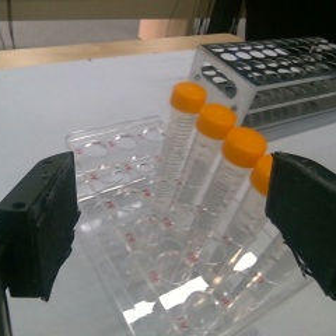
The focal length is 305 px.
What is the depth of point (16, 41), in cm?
206.0
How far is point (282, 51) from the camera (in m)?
0.393
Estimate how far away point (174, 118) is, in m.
0.188
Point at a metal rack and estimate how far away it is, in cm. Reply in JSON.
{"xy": [293, 77], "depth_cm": 33.8}
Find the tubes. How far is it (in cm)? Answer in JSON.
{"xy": [216, 122], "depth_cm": 16.1}
